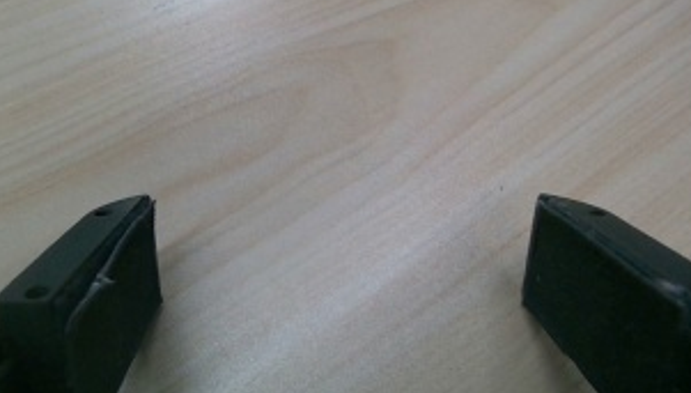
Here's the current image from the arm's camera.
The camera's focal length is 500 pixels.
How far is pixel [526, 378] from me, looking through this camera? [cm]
Estimated at 10.2 cm.
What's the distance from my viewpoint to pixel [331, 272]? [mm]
Looks like 108 mm.
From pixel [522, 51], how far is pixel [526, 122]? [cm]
2.5 cm or so.
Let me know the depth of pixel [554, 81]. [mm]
That's 140 mm.
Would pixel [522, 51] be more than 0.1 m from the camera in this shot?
yes
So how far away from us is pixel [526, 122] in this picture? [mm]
It's about 133 mm away.
